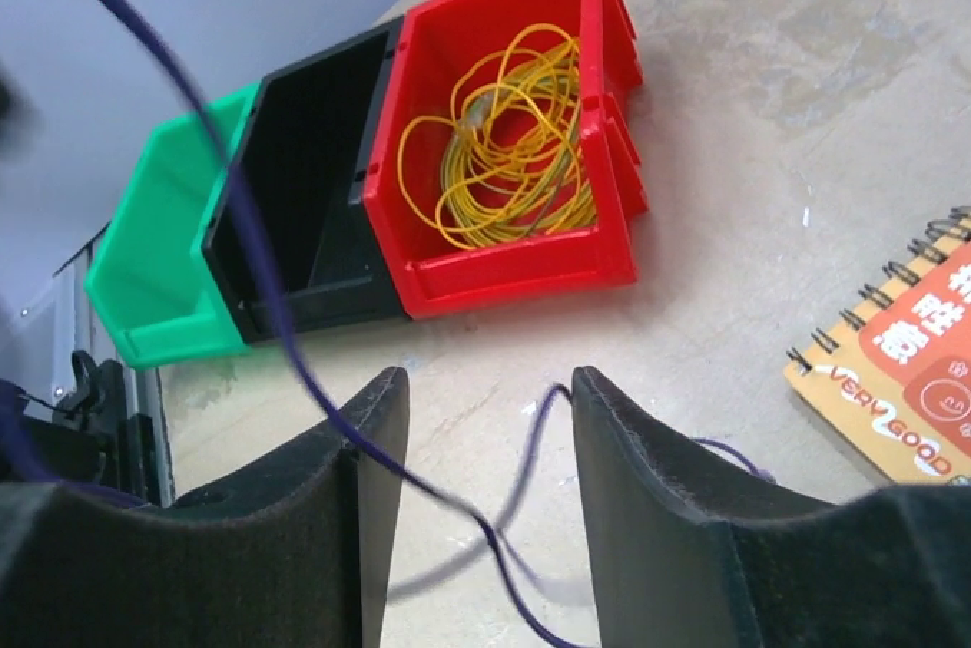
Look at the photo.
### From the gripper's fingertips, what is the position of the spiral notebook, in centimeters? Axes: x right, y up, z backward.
(15.6, -0.6, -6.1)

